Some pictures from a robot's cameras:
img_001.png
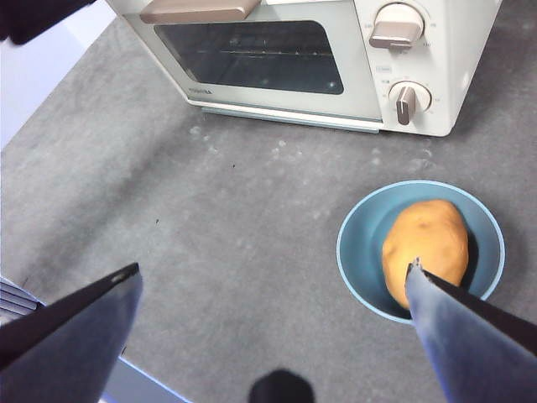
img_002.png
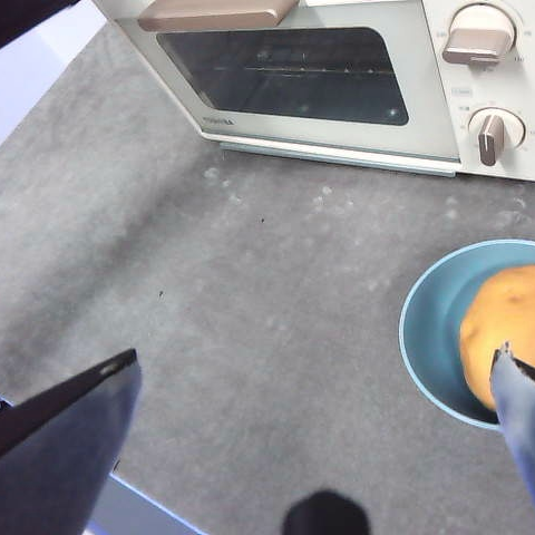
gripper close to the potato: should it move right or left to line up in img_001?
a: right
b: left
a: right
